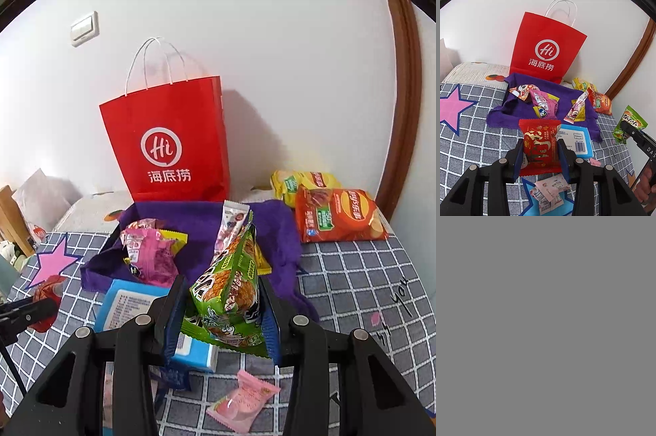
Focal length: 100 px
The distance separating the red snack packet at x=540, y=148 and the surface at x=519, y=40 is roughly 32.7 centimetres.
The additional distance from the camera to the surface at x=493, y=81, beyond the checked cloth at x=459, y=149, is 18.8 centimetres.
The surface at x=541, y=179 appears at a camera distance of 18.8 centimetres.
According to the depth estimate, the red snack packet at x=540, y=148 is 10.1 centimetres from the camera.
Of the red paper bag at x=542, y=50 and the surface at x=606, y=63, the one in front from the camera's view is the red paper bag at x=542, y=50.
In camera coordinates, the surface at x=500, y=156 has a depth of 18.7 centimetres.
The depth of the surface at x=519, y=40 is 27.3 centimetres.
